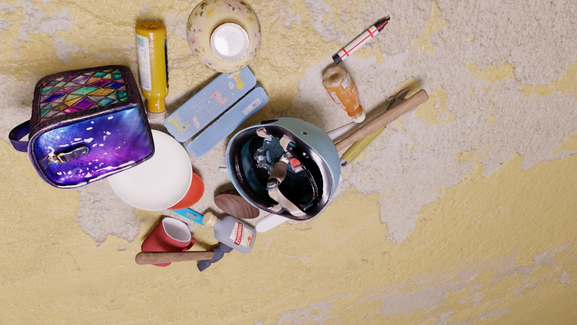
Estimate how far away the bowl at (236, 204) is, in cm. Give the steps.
Edges: (221, 192), (253, 218)
Real size parallel to the image plane ≈ 10.4 cm
Size in pixels = √((253 - 221)² + (218 - 192)²) = 41 px
Focal length ≈ 410 px
Depth = focal length · real size / size in pixels = 410 · 10.4 / 41 = 104.0 cm
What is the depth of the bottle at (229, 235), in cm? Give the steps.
Edges: (203, 218), (254, 242)
Real size parallel to the image plane ≈ 14.9 cm
Size in pixels = √((254 - 203)² + (242 - 218)²) = 56 px
Depth = focal length · real size / size in pixels = 410 · 14.9 / 56 = 109.1 cm
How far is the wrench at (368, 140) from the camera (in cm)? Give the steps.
Edges: (409, 87), (342, 166)
Real size parallel to the image plane ≈ 26.3 cm
Size in pixels = √((409 - 342)² + (166 - 87)²) = 104 px
Depth = focal length · real size / size in pixels = 410 · 26.3 / 104 = 103.7 cm
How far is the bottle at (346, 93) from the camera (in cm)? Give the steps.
Edges: (328, 68), (362, 121)
Real size parallel to the image plane ≈ 14.4 cm
Size in pixels = √((362 - 328)² + (121 - 68)²) = 63 px
Depth = focal length · real size / size in pixels = 410 · 14.4 / 63 = 93.7 cm
